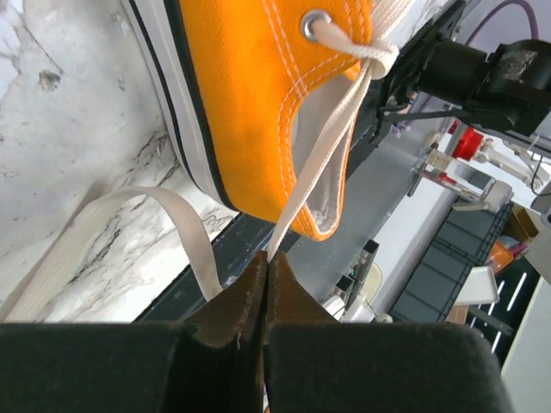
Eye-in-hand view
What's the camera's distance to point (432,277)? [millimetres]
2329 millimetres
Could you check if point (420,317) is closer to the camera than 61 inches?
no
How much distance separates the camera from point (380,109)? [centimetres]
39.0 centimetres
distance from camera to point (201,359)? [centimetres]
4.2 centimetres
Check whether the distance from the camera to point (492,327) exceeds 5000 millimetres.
no
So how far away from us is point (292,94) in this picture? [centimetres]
12.5 centimetres
